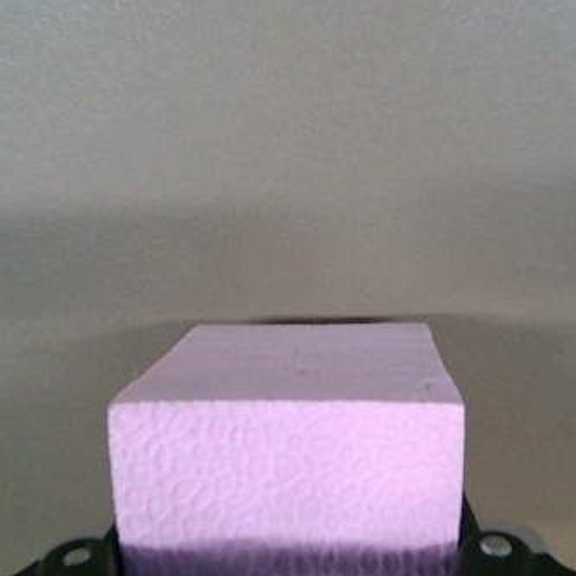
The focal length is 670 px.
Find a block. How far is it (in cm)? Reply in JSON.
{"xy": [289, 457], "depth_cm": 10.8}
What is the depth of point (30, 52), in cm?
18.1
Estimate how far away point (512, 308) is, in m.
0.190
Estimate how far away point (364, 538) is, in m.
0.110
